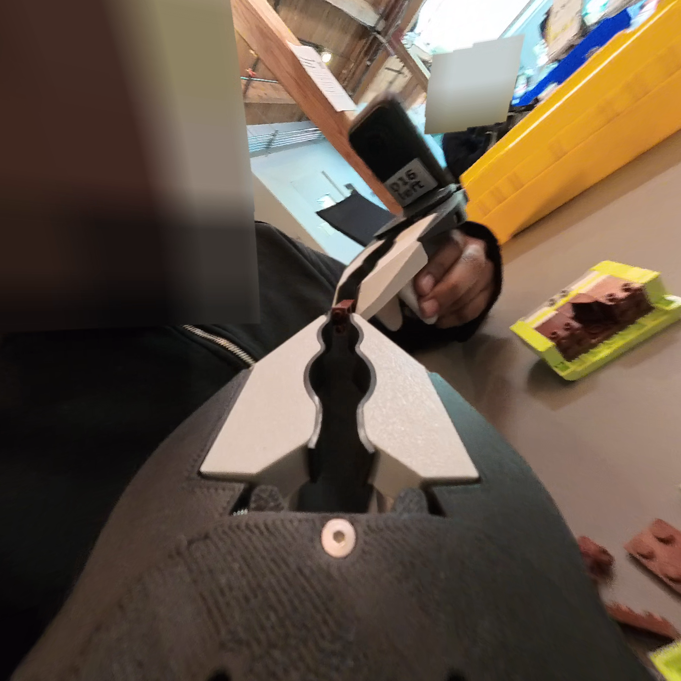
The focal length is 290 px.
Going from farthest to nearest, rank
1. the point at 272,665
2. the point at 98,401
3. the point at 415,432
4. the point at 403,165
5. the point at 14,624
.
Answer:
the point at 403,165, the point at 98,401, the point at 14,624, the point at 415,432, the point at 272,665

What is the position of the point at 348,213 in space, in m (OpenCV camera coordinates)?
(0.037, -0.567, 1.274)

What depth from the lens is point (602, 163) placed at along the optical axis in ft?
1.064

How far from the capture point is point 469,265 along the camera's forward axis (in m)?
0.210

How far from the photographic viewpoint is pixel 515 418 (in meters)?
0.178

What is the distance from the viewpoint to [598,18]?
10.097ft

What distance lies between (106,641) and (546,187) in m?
0.488

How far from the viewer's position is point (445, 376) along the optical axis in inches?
10.70

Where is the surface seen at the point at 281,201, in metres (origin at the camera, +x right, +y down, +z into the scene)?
(-0.779, -1.816, 3.747)

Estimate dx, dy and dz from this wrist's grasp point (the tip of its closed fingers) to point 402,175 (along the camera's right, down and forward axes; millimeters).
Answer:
(52, -123, 85)

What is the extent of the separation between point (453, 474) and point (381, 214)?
148.2cm

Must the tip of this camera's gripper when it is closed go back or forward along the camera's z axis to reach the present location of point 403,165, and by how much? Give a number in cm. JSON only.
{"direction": "forward", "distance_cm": 7.7}

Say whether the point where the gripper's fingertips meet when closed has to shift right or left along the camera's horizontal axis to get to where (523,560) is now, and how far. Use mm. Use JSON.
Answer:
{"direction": "right", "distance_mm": 32}

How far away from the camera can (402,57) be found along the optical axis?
4.643 metres

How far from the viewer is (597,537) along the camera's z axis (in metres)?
0.110

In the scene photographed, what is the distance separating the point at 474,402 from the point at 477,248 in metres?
0.118

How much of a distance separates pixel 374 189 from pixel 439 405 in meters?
2.046

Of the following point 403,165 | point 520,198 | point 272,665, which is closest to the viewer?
point 272,665

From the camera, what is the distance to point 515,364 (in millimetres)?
215

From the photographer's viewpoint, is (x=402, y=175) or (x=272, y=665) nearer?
(x=272, y=665)

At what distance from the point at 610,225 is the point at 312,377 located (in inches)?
12.57

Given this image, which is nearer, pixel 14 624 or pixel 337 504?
pixel 14 624

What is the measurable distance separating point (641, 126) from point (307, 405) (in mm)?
454

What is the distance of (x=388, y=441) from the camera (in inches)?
2.81

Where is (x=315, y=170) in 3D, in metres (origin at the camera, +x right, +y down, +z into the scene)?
(-0.399, -2.668, 4.492)

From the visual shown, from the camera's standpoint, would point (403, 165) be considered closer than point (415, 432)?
No

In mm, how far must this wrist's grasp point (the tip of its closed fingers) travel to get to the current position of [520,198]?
365
